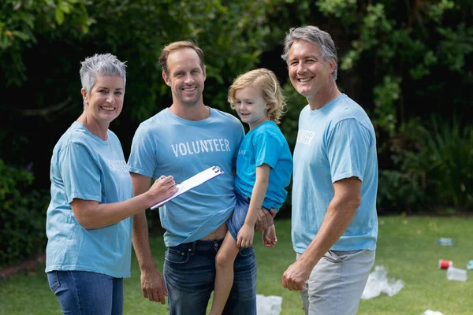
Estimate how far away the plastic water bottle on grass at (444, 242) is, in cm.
861.7
